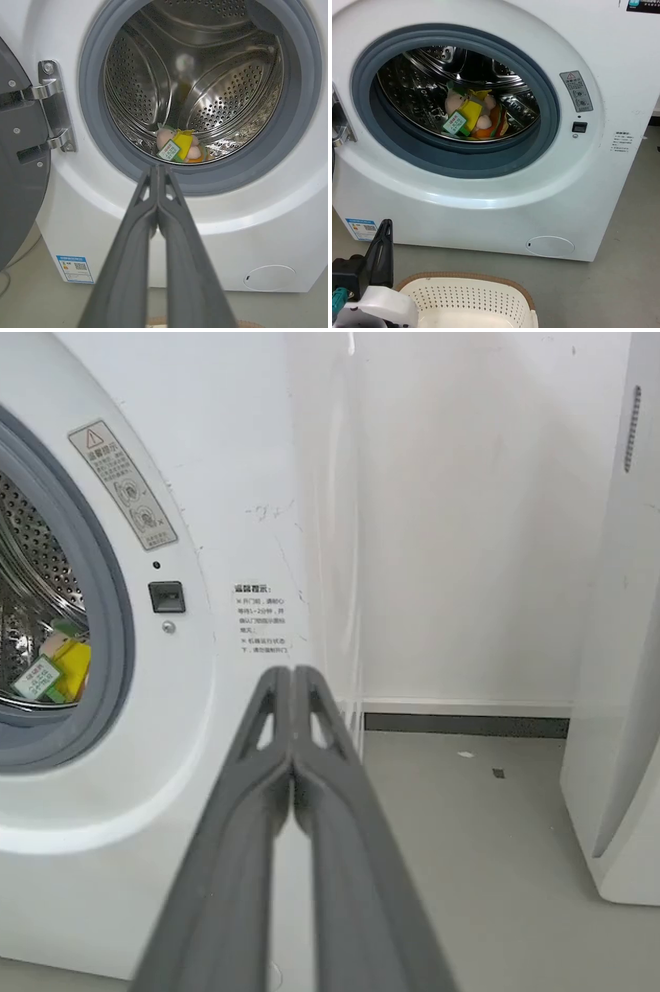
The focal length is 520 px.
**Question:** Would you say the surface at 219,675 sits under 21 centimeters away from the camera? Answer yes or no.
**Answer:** no

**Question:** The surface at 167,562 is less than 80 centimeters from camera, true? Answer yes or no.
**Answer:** yes

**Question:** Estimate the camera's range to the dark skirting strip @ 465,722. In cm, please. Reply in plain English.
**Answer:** Its depth is about 92.4 centimeters.

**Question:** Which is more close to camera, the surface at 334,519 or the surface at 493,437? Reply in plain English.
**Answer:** The surface at 334,519 is closer.

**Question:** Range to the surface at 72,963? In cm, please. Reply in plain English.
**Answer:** That's 56.2 centimeters.

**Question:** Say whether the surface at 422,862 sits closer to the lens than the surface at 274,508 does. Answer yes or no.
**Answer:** no

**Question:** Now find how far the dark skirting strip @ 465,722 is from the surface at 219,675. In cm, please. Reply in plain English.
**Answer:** Estimated: 67.0 centimeters.

